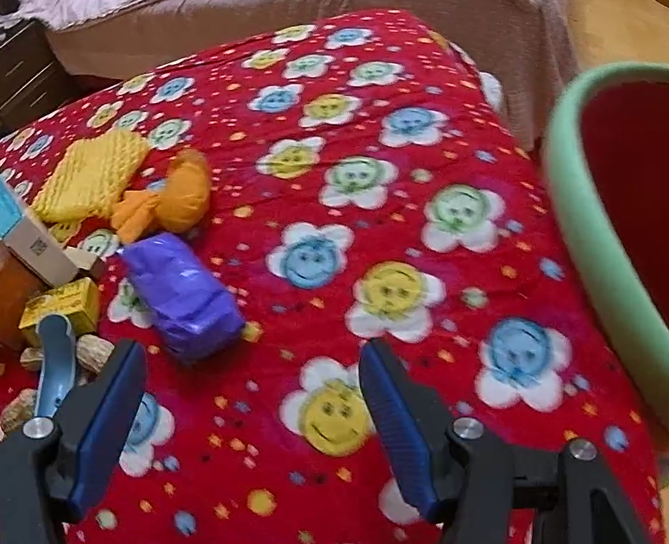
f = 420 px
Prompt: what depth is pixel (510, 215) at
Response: Approx. 18.0 cm

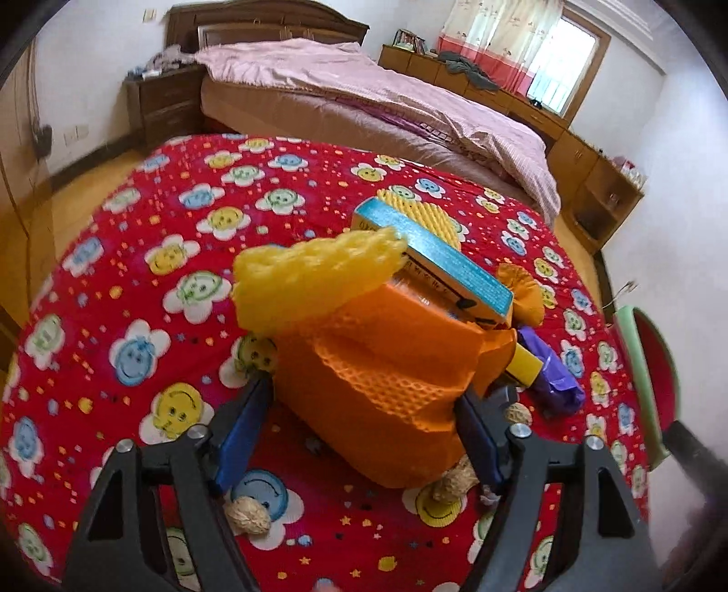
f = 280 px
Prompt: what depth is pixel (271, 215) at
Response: Approx. 20.4 cm

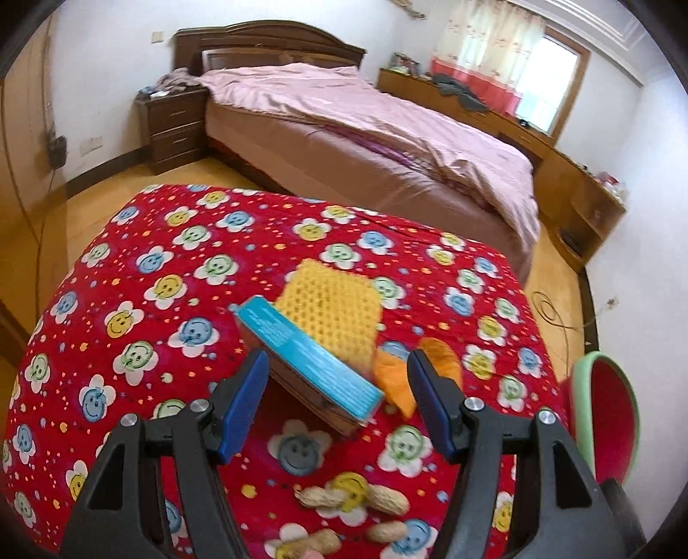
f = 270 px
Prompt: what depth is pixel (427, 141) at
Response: Approx. 80.3 cm

